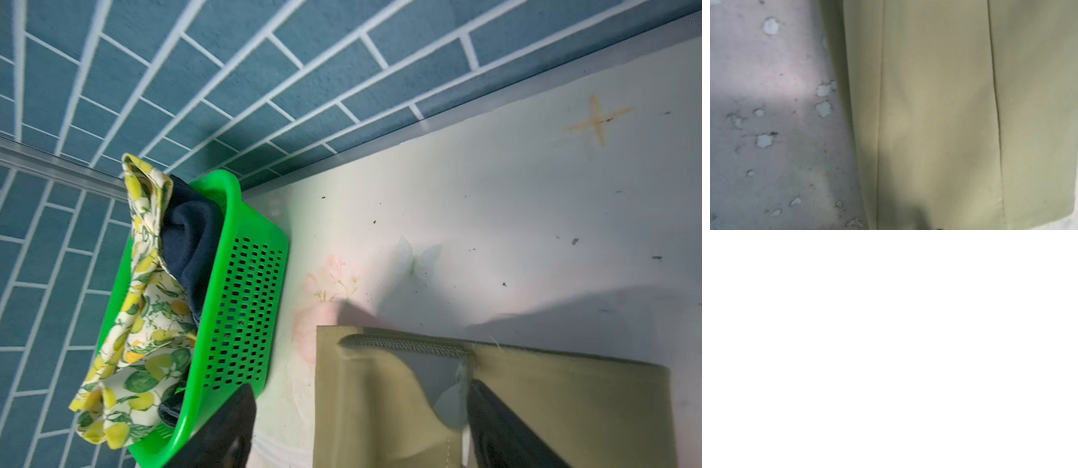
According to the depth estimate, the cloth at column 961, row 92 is 0.110m from the camera.
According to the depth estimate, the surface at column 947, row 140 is 0.110m from the camera.
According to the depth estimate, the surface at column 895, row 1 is 0.093m from the camera.
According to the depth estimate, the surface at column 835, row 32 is 0.090m from the camera.
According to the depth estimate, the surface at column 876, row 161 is 0.094m from the camera.
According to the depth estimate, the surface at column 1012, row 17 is 0.121m from the camera.
